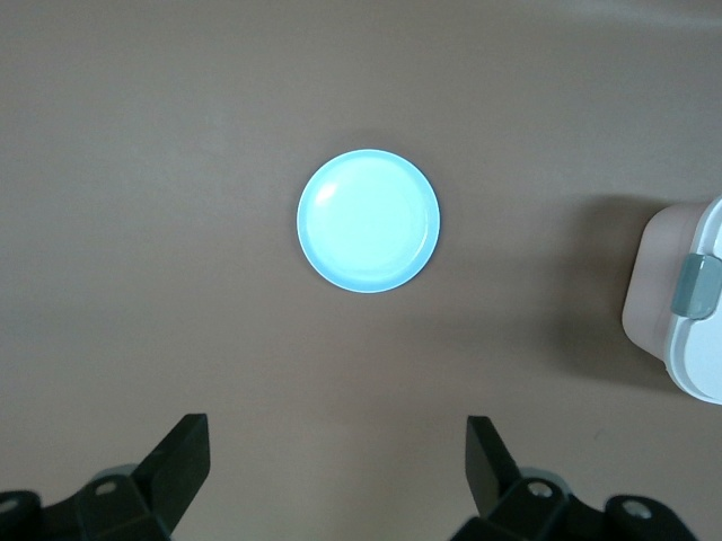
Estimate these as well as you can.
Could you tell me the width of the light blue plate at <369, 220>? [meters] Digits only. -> 0.187
